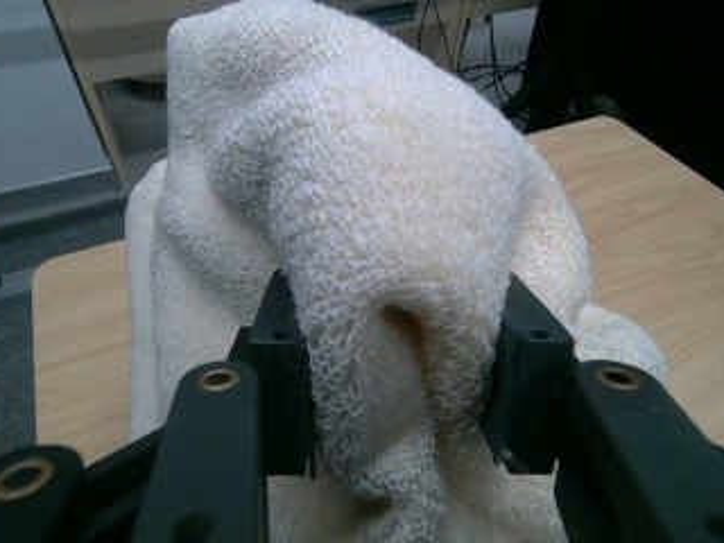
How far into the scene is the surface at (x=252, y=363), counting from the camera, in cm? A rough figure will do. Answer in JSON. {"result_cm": 7}
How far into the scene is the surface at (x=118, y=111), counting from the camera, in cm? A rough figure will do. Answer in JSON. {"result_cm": 176}
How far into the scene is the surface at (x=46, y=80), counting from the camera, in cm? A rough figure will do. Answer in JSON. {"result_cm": 120}
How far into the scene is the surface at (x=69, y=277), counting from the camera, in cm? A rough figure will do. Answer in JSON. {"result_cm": 48}
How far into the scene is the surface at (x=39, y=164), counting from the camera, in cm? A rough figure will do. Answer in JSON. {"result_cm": 132}
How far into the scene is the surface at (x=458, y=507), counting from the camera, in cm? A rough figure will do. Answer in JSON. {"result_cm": 10}
